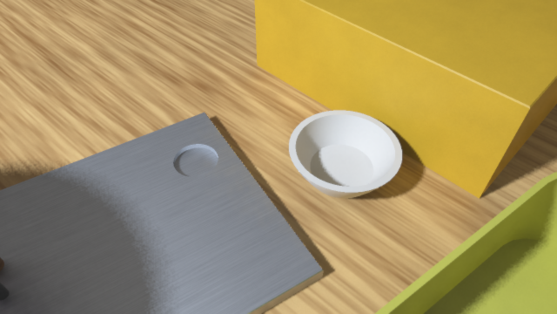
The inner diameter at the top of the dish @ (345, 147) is 2.6 inches.
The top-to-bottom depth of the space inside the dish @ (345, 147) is 0.8 inches.
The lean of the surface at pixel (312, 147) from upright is 32 degrees.
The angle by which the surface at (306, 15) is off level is 90 degrees.
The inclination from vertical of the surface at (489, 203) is 90 degrees.
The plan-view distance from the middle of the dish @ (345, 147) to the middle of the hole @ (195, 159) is 4.1 inches.
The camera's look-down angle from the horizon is 48 degrees.
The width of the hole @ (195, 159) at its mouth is 1.2 inches.
